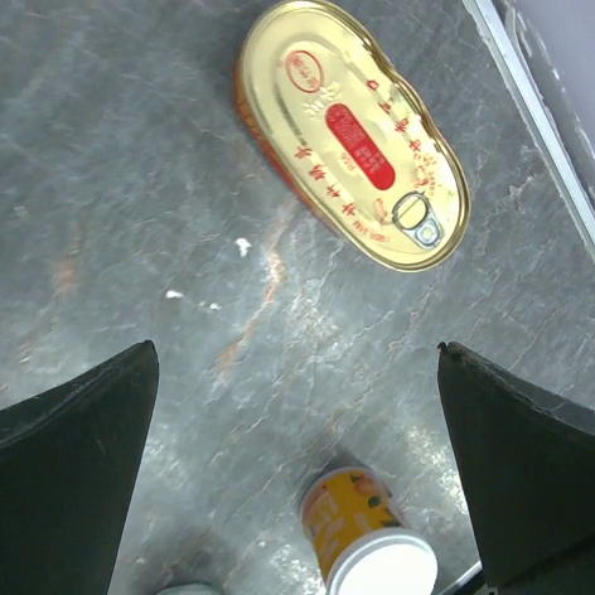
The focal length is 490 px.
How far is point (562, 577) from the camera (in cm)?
8.2
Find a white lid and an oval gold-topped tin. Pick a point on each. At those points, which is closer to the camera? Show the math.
White lid: pixel (387, 567), depth ≈ 27.2 cm
Oval gold-topped tin: pixel (346, 129), depth ≈ 23.2 cm
Compare the depths: 23.2 < 27.2
Closer to the camera: oval gold-topped tin
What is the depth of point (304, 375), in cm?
30.9
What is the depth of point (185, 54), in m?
0.244
